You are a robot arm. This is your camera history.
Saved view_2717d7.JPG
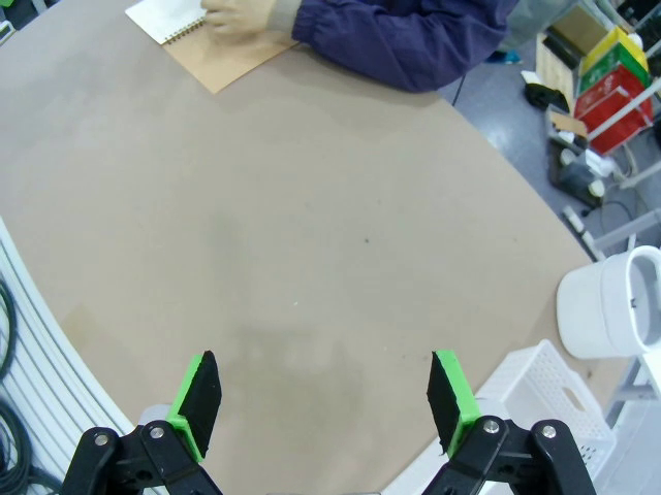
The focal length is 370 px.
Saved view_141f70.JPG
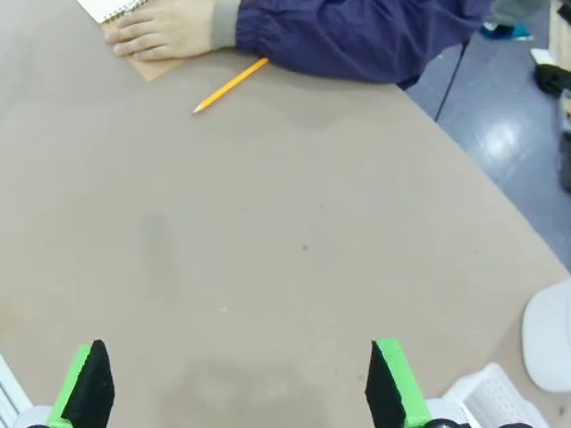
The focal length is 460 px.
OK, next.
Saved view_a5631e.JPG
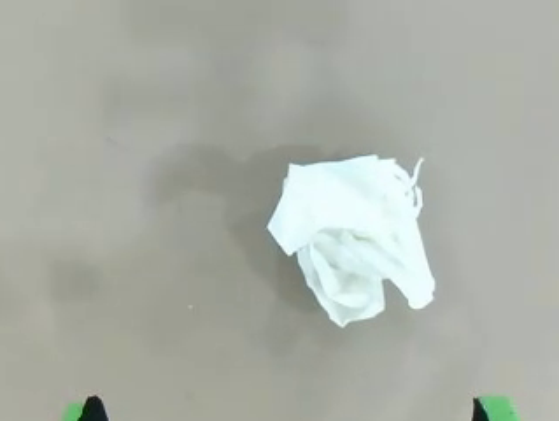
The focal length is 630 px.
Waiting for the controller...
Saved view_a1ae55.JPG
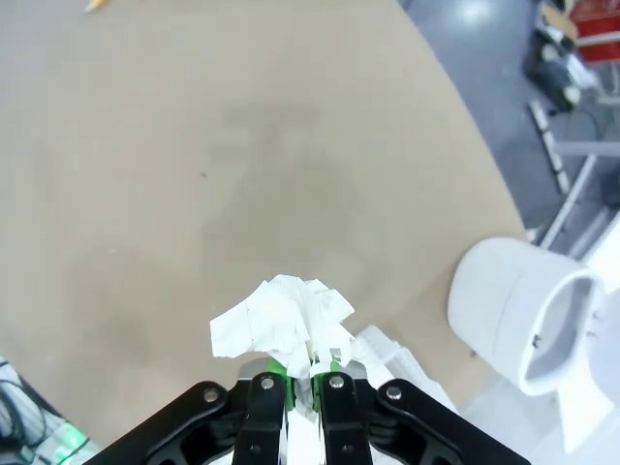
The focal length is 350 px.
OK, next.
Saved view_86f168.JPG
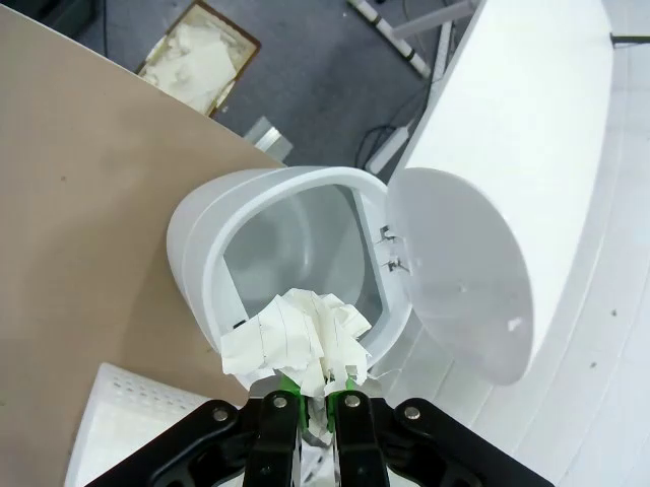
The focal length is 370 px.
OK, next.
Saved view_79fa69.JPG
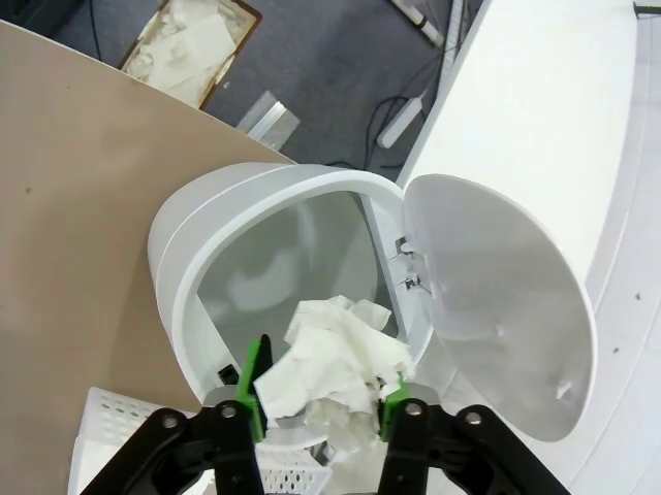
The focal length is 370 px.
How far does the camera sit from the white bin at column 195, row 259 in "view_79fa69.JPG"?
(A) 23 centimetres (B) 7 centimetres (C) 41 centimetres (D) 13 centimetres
D
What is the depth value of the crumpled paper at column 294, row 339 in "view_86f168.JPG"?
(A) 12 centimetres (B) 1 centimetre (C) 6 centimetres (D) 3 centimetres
A
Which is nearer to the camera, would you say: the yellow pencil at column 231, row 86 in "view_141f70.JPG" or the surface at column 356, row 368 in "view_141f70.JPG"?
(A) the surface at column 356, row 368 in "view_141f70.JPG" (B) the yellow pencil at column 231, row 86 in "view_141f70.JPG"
A
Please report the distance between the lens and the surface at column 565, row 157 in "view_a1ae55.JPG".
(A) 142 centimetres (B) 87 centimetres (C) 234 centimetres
A
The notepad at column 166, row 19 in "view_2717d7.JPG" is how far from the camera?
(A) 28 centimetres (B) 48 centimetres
B
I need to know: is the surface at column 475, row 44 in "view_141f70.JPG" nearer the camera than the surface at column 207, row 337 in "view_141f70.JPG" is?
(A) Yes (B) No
B
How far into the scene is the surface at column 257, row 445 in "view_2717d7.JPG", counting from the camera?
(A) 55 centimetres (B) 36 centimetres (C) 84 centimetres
B
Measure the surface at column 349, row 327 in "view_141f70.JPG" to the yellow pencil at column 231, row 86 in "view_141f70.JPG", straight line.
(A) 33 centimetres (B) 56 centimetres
A
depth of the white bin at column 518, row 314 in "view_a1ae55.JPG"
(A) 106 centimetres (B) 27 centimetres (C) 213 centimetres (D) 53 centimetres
B
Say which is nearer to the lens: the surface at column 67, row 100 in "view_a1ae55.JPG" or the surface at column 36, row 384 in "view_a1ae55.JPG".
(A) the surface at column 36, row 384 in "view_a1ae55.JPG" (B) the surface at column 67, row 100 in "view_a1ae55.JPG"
B
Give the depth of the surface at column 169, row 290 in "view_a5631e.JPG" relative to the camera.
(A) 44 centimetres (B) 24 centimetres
B
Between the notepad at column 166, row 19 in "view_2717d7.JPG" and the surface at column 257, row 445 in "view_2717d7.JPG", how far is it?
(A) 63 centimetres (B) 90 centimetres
A
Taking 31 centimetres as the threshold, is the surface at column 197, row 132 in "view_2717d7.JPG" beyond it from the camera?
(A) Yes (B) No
A
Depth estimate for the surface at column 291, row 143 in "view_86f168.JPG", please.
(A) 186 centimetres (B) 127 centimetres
B
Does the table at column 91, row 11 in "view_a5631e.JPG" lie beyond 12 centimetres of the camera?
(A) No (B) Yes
B
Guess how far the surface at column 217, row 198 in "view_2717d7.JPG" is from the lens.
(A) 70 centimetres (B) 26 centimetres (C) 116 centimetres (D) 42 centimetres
D
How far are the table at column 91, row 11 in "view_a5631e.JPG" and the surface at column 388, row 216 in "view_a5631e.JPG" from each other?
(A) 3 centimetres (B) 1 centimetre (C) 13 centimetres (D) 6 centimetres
C
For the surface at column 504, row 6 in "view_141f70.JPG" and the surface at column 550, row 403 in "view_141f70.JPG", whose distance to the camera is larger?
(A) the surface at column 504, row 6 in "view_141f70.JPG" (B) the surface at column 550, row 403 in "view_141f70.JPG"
A
